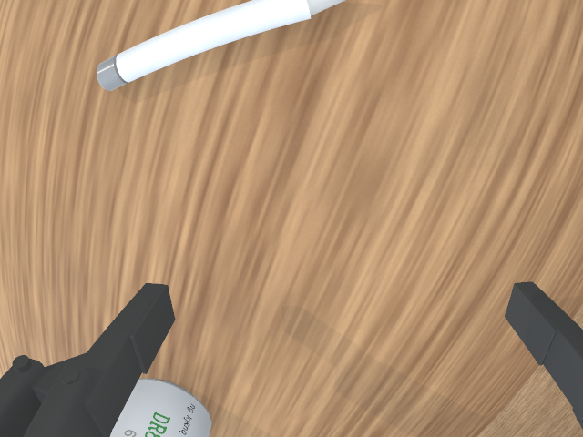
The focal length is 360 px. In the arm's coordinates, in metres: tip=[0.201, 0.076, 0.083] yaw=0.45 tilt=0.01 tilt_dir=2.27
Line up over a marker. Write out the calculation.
Marker: pixel (205, 36)
Where the gripper would land: (339, 251)
Error right in the picture ≈ -0.044 m
Error up in the picture ≈ 0.078 m
Picture right, in the arm's axes = (cos(yaw), sin(yaw)) = (cos(0.45), sin(0.45)) = (0.900, 0.435)
Picture up, in the arm's axes = (-sin(yaw), cos(yaw)) = (-0.435, 0.900)
Move = error right · picture right + error up · picture up = -0.044 · (0.900, 0.435) + 0.078 · (-0.435, 0.900) = (-0.074, 0.051) m
Goal = tip + move = (0.201, 0.076) + (-0.074, 0.051) = (0.127, 0.127) m
Length of the move = √((-0.074)² + 0.051²) = 0.090 m
Lined up already (within 0.02 m)? 0.090 ≥ 0.02, so no
